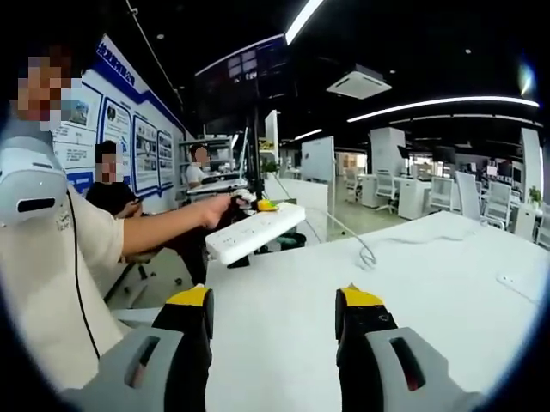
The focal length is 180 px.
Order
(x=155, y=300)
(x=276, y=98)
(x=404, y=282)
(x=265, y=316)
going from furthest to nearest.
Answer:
1. (x=155, y=300)
2. (x=276, y=98)
3. (x=404, y=282)
4. (x=265, y=316)

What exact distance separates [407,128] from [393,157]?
1.23 metres

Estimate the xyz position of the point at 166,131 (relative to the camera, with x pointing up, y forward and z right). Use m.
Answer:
(1.644, 3.107, -2.299)

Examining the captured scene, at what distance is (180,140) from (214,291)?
520.3 centimetres

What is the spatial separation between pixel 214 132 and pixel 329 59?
7.742 ft

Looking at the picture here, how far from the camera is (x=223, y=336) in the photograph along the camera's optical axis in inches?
7.52

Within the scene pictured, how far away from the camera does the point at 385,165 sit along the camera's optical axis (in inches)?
204.25

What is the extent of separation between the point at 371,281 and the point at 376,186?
4.10 metres

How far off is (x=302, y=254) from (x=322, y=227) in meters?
1.74

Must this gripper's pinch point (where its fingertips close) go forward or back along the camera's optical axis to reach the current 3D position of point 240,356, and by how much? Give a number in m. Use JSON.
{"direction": "forward", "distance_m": 0.031}

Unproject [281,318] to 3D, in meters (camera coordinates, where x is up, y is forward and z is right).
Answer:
(-0.158, 0.226, 0.010)

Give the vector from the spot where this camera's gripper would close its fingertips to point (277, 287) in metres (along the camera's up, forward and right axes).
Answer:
(-0.086, 0.175, -0.006)

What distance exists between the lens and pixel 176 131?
3.93 meters

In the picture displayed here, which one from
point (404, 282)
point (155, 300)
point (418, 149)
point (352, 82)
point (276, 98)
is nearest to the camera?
point (404, 282)

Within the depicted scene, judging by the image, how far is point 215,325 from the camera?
0.21 meters

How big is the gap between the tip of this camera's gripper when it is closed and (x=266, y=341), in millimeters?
129

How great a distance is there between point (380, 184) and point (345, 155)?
84.33 inches

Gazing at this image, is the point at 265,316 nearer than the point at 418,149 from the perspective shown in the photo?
Yes

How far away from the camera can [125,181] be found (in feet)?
5.22

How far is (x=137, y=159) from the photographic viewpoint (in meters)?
1.90

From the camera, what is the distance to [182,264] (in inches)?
68.26

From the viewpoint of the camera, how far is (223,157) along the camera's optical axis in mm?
4520

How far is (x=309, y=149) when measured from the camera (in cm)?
272.0

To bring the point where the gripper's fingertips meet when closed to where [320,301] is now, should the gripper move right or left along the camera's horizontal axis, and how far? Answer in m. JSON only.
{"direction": "right", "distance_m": 0.063}

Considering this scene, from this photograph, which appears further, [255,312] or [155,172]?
[155,172]

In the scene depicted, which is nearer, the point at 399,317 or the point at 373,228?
the point at 399,317

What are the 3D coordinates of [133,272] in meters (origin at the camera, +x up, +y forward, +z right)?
(-0.697, 1.447, -1.537)
